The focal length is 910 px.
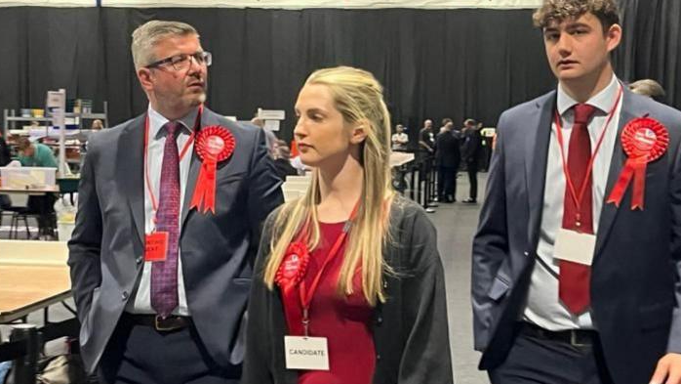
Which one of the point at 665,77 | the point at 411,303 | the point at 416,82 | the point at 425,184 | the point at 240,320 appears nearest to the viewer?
the point at 411,303

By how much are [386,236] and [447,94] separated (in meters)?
19.0

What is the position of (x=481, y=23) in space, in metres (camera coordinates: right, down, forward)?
(3.08, -3.66, 19.78)

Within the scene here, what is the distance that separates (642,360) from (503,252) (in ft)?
1.24

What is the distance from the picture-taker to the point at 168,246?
204 cm

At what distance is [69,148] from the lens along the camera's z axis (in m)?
13.7

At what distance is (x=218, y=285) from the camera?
2.03m

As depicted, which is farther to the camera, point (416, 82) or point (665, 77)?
point (416, 82)

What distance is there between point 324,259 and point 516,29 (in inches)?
738

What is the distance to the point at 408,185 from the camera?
16700 millimetres

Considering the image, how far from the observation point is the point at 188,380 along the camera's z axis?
200 centimetres

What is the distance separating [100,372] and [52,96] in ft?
30.8

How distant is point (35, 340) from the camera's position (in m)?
2.79

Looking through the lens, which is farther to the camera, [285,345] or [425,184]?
[425,184]

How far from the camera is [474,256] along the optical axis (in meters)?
2.11

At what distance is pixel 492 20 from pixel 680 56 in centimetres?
966

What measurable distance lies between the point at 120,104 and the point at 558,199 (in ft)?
67.5

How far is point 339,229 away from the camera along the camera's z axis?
5.56 feet

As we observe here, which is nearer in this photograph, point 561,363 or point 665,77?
point 561,363

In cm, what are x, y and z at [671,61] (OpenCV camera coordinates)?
(392, -155, 1068)

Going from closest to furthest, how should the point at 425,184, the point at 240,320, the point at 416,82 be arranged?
1. the point at 240,320
2. the point at 425,184
3. the point at 416,82

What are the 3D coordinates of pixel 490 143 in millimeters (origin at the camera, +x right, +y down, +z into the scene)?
(3187, -1038, 19274)

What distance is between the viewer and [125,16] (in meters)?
20.8
